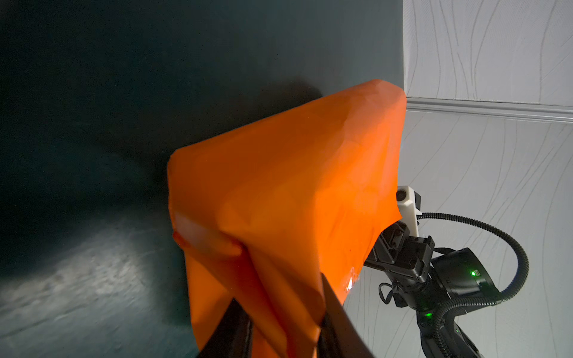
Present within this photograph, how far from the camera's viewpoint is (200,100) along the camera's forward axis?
105 mm

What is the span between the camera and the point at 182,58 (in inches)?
3.69

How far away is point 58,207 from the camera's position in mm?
73

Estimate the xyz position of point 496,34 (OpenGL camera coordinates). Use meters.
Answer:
(0.463, 0.286, -0.434)

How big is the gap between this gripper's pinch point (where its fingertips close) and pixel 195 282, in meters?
0.052

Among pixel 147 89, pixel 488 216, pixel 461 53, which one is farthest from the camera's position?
pixel 488 216

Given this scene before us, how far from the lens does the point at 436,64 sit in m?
0.540

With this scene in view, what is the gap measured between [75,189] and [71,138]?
0.059 ft

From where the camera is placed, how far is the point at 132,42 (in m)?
0.079

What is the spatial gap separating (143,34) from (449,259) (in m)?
0.401

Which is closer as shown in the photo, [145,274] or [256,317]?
[256,317]

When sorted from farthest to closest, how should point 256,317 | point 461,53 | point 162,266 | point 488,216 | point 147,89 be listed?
point 488,216, point 461,53, point 162,266, point 147,89, point 256,317

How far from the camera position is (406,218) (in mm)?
325

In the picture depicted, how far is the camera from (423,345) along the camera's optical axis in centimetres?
30.4

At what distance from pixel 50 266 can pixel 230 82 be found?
4.29 inches

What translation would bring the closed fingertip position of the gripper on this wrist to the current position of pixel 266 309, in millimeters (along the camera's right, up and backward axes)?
(-6, 10, 31)

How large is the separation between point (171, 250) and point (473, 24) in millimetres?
671

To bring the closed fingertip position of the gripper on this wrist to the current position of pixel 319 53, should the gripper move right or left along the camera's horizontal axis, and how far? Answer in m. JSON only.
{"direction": "right", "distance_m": 0.032}

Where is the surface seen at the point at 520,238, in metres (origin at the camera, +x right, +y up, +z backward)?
(0.608, -0.154, -0.513)

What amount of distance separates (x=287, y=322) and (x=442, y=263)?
333 mm

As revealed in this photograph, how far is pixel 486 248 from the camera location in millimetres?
538

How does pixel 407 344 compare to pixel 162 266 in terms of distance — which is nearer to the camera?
pixel 162 266

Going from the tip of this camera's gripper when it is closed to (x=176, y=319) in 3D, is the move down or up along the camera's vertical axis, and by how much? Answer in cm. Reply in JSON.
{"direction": "down", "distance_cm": 3.6}

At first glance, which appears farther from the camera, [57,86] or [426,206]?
[426,206]

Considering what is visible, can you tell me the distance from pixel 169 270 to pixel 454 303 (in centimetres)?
36.5

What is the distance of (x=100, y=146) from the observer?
0.078m

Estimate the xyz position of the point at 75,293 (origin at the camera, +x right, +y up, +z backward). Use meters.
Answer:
(-0.087, -0.046, -0.083)
